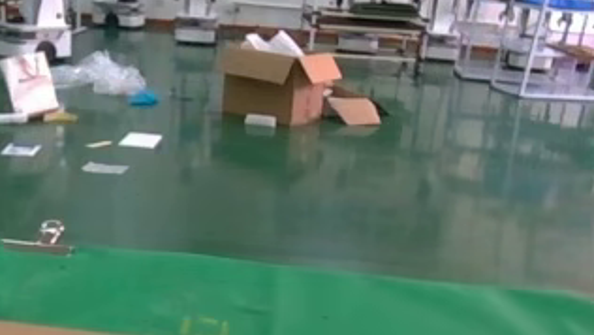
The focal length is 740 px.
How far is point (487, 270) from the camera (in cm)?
267.3
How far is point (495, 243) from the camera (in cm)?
287.6
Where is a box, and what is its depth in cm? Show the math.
Position in the image: (273, 85)
Opposite edges: (223, 82), (325, 92)
Apparent size = √((325 − 223)² + (92 − 82)²) = 102 px
Physical size ≈ 57.8 cm
Distance = focal length × physical size / apparent size = 740 × 57.8 / 102 = 419.3 cm
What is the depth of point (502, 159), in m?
3.825
